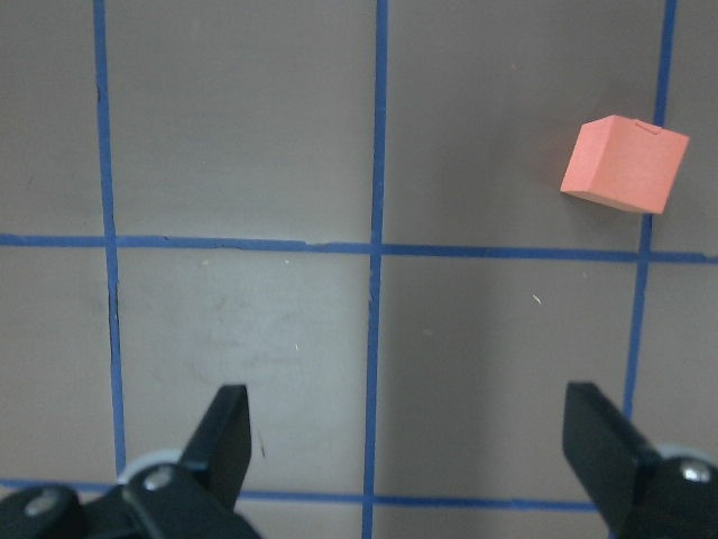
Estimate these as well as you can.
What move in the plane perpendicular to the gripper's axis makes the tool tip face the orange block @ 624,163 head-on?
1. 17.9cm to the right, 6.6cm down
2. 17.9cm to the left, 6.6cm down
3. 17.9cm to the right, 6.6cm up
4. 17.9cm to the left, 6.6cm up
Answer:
3. 17.9cm to the right, 6.6cm up
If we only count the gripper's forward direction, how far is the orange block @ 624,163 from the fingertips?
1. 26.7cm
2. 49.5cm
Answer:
1. 26.7cm
